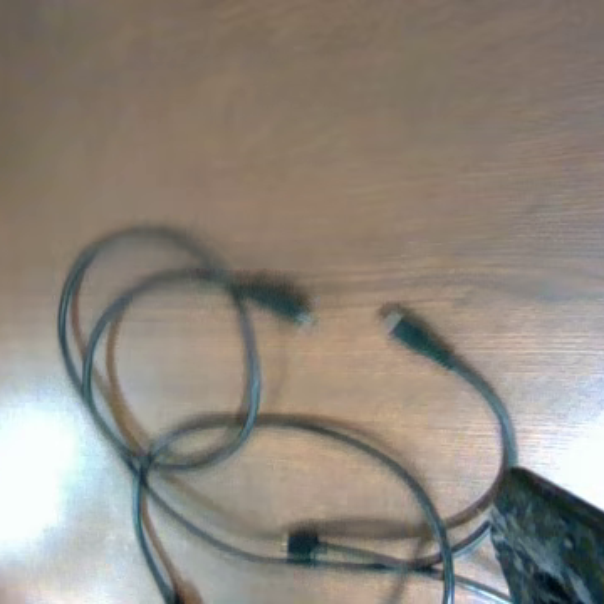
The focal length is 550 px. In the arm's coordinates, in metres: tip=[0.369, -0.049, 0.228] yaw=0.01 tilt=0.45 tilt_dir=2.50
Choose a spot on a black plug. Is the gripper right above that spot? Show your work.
Black plug: at (410, 329)
Spot straight below the gripper: (385, 298)
Offset right in the picture ≈ 0.014 m
Offset up in the picture ≈ -0.017 m
Picture right, in the arm's axes = (cos(yaw), sin(yaw)) = (cos(0.01), sin(0.01)) = (1.000, 0.010)
Picture up, in the arm's axes = (-sin(yaw), cos(yaw)) = (-0.010, 1.000)
Move = offset right × picture right + offset up × picture up = 0.014 × (1.000, 0.010) + (-0.017) × (-0.010, 1.000) = (0.014, -0.017) m
Goal = tip + move = (0.369, -0.049) + (0.014, -0.017) = (0.383, -0.066) m
Length of the move = √(0.014² + (-0.017)²) = 0.022 m
Lined up (within 0.02 m)? 0.022 ≥ 0.02, so no
